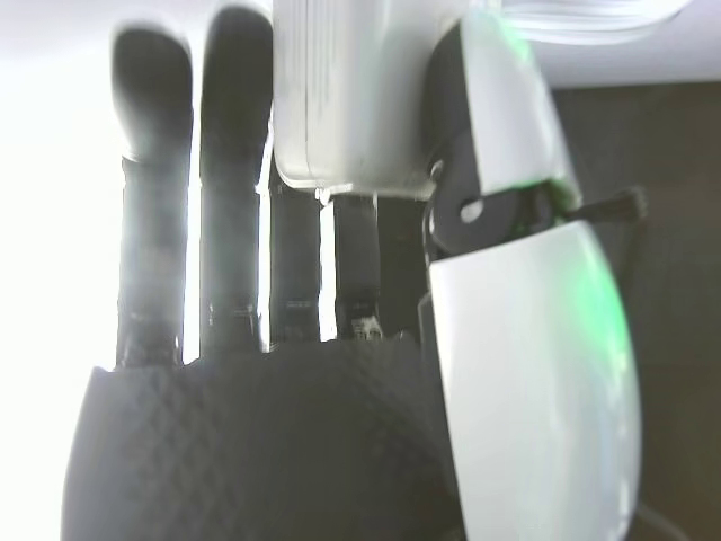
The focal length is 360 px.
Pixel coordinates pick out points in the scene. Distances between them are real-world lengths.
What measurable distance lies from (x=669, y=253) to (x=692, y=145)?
16.5 centimetres

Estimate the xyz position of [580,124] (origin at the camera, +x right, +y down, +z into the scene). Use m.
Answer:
(0.337, -0.256, 0.537)

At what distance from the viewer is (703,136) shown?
0.481 meters

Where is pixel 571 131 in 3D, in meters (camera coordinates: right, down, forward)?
(0.327, -0.249, 0.545)

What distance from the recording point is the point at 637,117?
0.505 m

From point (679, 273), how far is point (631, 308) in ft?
0.306

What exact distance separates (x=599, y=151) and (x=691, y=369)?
415mm

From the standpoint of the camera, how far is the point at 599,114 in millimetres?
522

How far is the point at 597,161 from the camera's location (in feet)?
1.798

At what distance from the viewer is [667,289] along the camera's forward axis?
0.576 m

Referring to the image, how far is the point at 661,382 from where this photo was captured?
0.632 m

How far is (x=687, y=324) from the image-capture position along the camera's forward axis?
578mm

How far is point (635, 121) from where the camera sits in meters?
0.508

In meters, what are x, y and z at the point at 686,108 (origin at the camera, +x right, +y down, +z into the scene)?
(0.462, -0.259, 0.477)

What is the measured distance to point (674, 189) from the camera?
52.2 centimetres
